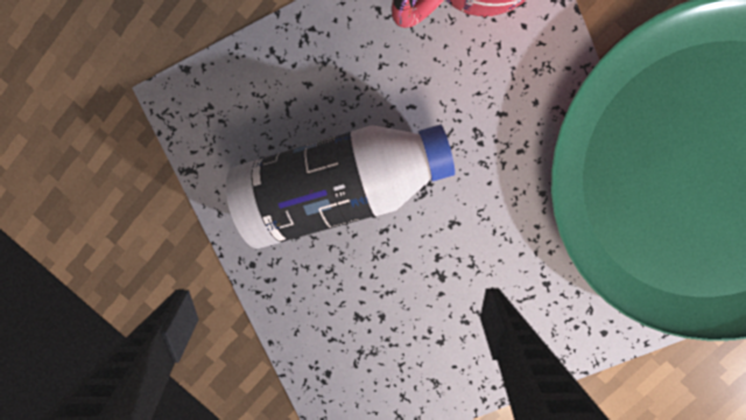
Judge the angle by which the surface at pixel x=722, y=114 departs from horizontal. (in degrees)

0 deg

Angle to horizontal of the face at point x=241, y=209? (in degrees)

1 deg

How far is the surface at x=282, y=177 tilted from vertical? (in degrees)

66 deg

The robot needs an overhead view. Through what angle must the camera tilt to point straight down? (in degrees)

8 deg

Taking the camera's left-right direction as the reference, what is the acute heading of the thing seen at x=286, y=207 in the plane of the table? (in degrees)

16 deg

